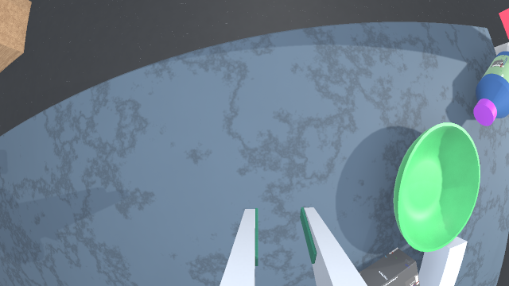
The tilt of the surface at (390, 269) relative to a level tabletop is 90 deg.
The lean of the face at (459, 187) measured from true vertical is 43 deg.
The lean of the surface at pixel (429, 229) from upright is 45 deg.
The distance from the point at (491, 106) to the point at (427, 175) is 117 mm.
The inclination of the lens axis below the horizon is 89 deg.
